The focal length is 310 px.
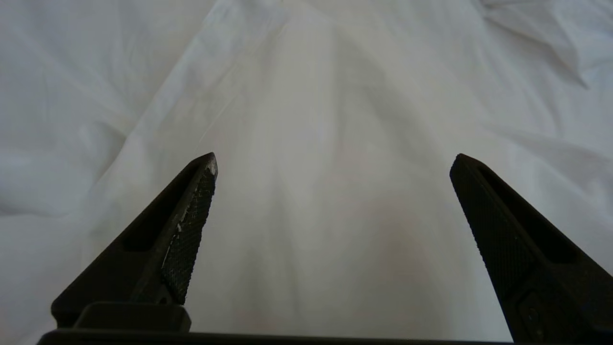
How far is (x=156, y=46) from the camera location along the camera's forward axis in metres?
0.296

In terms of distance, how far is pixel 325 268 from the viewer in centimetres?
18.9

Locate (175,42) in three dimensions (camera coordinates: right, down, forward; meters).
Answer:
(-0.127, -0.130, 0.301)

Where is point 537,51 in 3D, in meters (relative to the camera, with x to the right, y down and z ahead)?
(0.248, -0.134, 0.331)

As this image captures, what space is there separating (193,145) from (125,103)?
0.078 metres

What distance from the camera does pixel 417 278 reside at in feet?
0.616

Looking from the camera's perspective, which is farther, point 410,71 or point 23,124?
point 410,71

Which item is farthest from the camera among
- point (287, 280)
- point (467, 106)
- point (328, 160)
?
point (467, 106)

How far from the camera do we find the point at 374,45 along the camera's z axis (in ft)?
1.088

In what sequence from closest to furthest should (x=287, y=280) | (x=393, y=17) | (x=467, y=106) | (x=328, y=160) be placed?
1. (x=287, y=280)
2. (x=328, y=160)
3. (x=467, y=106)
4. (x=393, y=17)

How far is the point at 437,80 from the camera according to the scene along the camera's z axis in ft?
1.015

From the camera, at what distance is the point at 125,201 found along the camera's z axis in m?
0.210

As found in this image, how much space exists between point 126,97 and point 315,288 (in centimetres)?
21.7

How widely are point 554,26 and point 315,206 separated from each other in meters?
0.328

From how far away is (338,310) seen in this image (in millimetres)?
177

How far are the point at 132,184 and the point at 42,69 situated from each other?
0.153 meters

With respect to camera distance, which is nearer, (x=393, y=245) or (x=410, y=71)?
(x=393, y=245)

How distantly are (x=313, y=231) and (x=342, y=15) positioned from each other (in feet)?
0.903

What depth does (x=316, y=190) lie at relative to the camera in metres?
0.214

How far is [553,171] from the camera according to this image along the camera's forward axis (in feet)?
0.826

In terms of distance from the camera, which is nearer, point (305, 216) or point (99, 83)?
point (305, 216)

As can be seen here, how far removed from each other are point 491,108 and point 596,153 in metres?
0.096

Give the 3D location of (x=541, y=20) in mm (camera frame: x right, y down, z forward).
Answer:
(251, -166, 329)
